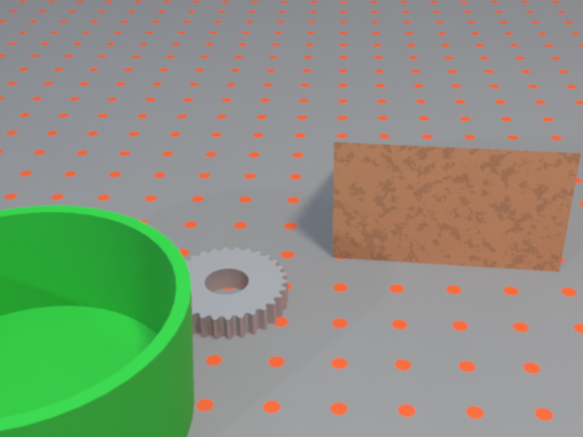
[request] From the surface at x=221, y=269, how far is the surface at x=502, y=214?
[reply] Roughly 0.087 m.
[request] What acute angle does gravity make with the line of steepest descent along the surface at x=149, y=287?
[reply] Roughly 3°.
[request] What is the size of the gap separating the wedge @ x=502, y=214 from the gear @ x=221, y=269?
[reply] Roughly 0.021 m.
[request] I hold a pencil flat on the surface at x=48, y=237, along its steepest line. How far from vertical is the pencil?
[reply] Roughly 3°.
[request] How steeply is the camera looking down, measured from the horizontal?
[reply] Roughly 32°.
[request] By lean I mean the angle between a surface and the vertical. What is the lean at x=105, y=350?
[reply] Roughly 90°.
